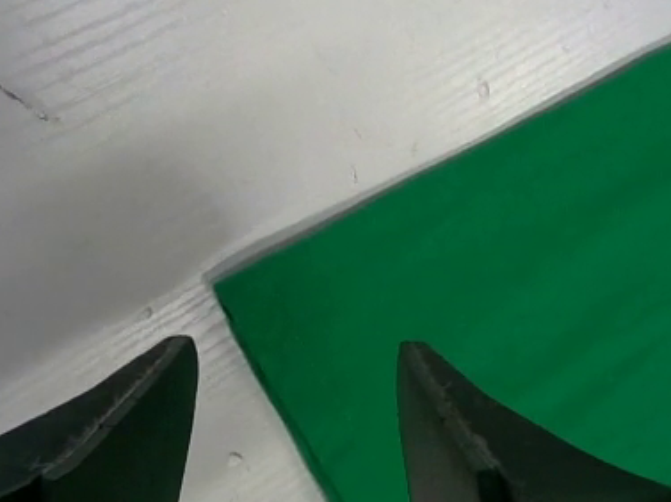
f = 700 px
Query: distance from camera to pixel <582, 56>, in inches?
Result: 9.1 in
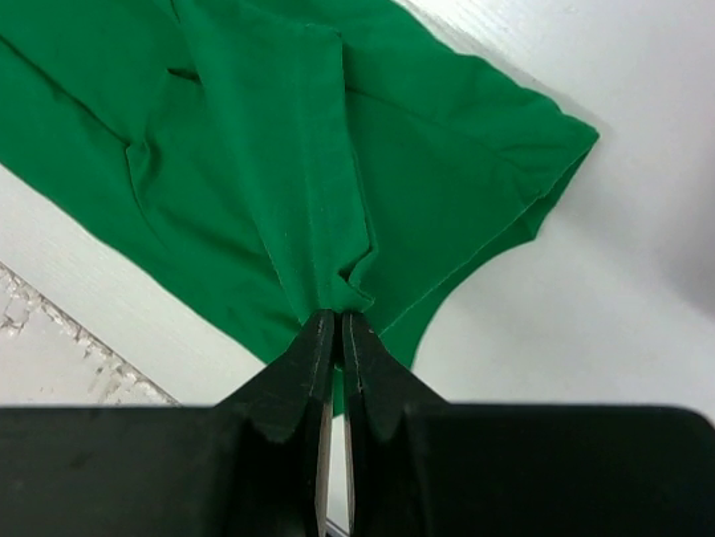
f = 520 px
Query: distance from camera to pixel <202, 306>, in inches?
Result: 14.3 in
